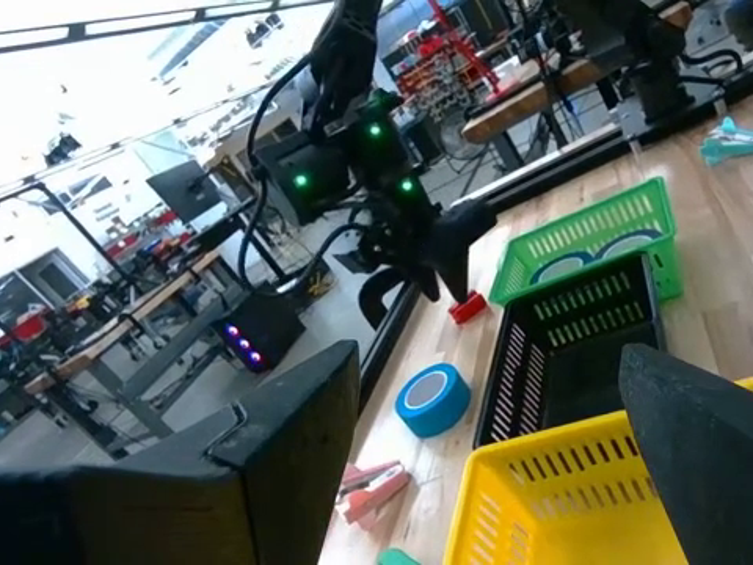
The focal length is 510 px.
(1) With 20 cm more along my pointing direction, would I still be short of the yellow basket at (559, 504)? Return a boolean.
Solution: False
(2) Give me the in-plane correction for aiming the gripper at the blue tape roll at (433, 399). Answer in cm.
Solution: 2.4 cm to the left, then 16.9 cm down.
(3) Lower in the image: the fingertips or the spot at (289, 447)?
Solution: The spot at (289, 447).
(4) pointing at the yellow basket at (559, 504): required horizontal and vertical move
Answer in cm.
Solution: 4.9 cm to the right, then 14.8 cm down.
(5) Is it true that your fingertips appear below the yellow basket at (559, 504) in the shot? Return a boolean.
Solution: False.
